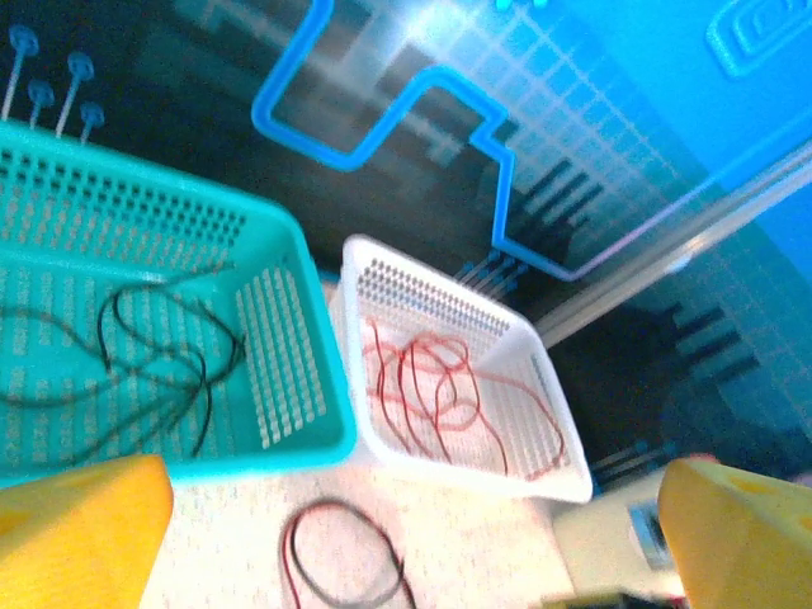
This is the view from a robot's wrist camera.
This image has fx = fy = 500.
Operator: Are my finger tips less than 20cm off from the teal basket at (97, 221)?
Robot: no
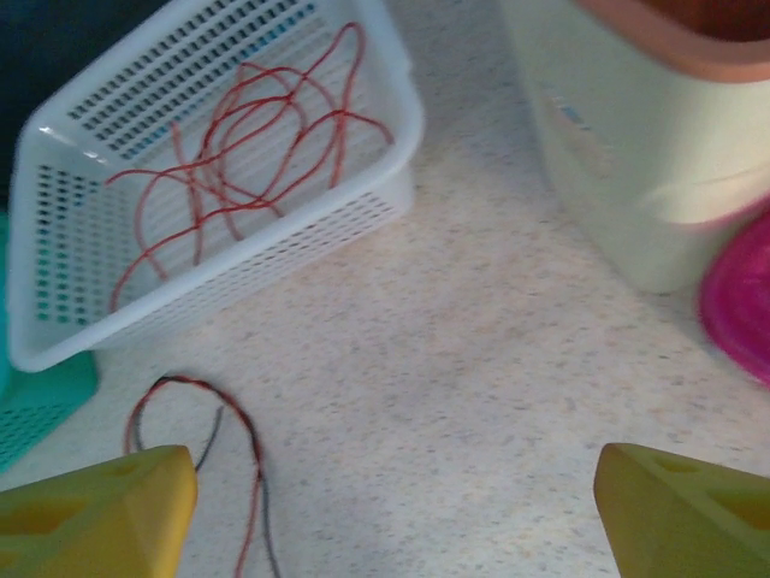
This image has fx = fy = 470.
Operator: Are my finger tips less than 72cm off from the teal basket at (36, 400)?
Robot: yes
